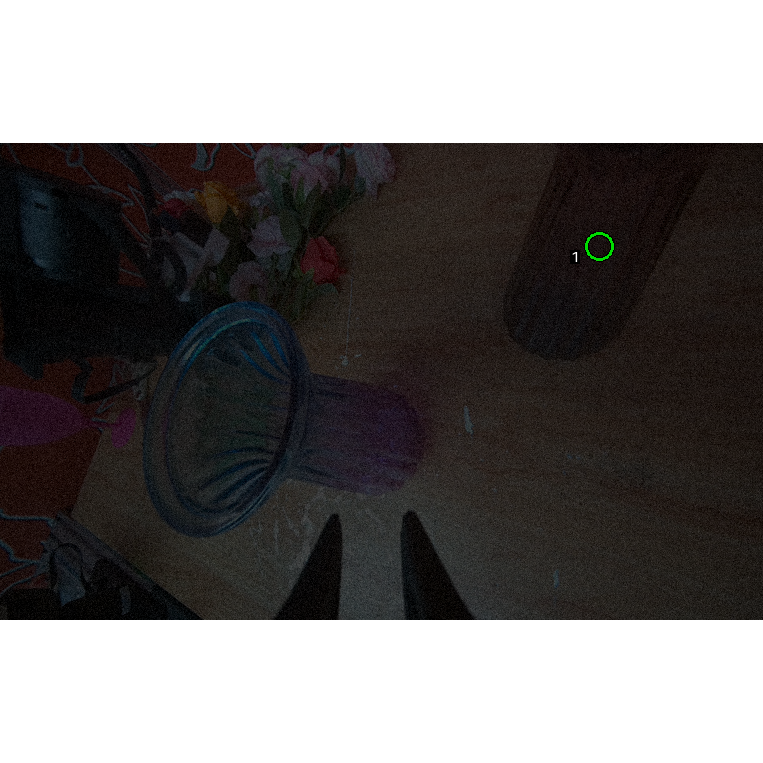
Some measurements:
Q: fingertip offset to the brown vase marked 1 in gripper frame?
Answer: Right: 128 mm / up: 81 mm / forward: 105 mm
